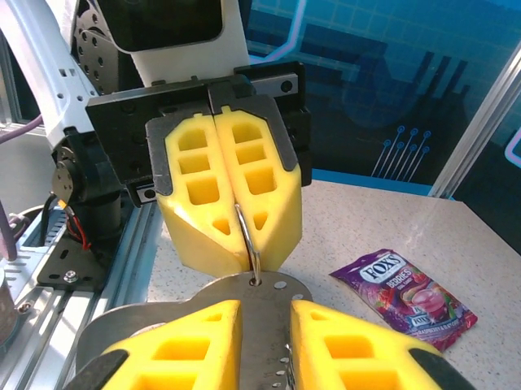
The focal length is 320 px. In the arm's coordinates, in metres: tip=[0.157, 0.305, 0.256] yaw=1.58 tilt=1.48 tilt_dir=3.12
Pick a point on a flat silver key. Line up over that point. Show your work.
Flat silver key: pixel (273, 325)
Spot straight below the gripper: (263, 325)
Gap right in the picture ≈ 0.003 m
Gap up in the picture ≈ 0.002 m
Picture right, in the arm's axes = (cos(yaw), sin(yaw)) = (cos(1.58), sin(1.58)) = (-0.009, 1.000)
Picture up, in the arm's axes = (-sin(yaw), cos(yaw)) = (-1.000, -0.009)
Move = gap right × picture right + gap up × picture up = 0.003 × (-0.009, 1.000) + 0.002 × (-1.000, -0.009) = (-0.002, 0.003) m
New position = tip + move = (0.157, 0.305) + (-0.002, 0.003) = (0.155, 0.308) m
Distance to move = √((-0.002)² + 0.003²) = 0.004 m
Lined up to begin with (within 0.02 m)? 0.004 < 0.02, so yes
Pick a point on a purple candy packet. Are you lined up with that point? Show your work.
Purple candy packet: pixel (404, 288)
Spot straight below the gripper: (263, 325)
Gap right in the picture ≈ 0.254 m
Gap up in the picture ≈ 0.251 m
Picture right, in the arm's axes = (cos(yaw), sin(yaw)) = (cos(1.58), sin(1.58)) = (-0.009, 1.000)
Picture up, in the arm's axes = (-sin(yaw), cos(yaw)) = (-1.000, -0.009)
Move = gap right × picture right + gap up × picture up = 0.254 × (-0.009, 1.000) + 0.251 × (-1.000, -0.009) = (-0.253, 0.252) m
New position = tip + move = (0.157, 0.305) + (-0.253, 0.252) = (-0.096, 0.557) m
Distance to move = √((-0.253)² + 0.252²) = 0.357 m
Lined up (within 0.02 m)? 0.357 ≥ 0.02, so no
